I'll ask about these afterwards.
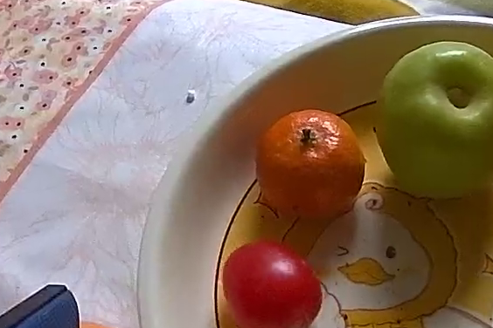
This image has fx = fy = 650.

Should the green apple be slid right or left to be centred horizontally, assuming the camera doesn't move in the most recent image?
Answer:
left
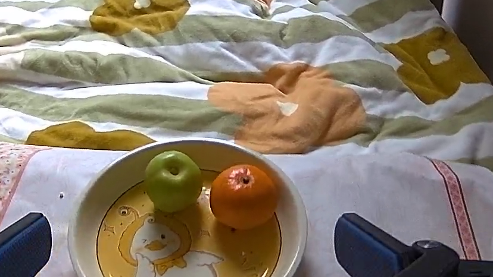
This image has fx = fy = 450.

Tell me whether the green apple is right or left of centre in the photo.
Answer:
left
